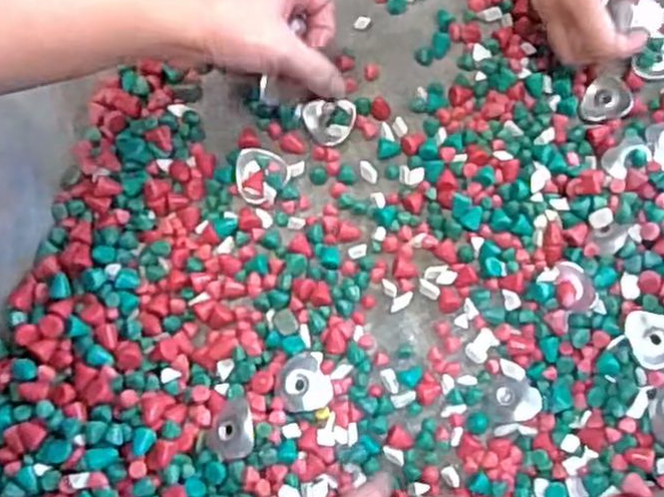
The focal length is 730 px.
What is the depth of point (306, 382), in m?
0.446
